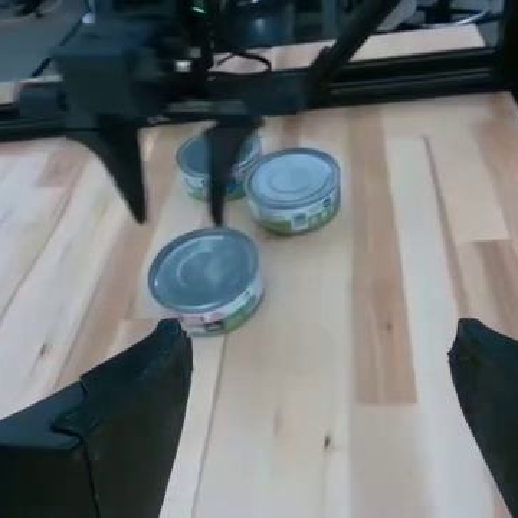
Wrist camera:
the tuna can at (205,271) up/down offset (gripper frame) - down by 7 centimeters
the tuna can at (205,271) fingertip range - 24 centimeters
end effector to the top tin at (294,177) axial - 32 centimeters
